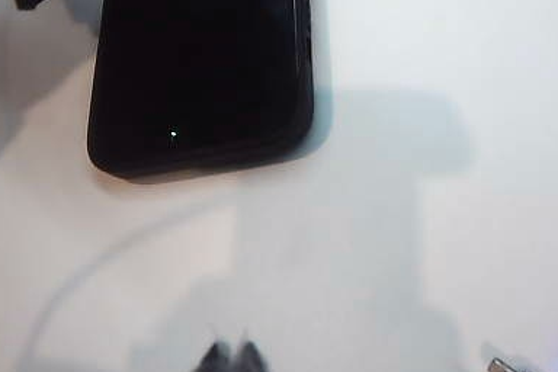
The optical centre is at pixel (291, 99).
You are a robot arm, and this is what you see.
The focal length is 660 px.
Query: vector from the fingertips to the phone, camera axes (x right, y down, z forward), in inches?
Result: (-0.8, -2.4, 5.2)
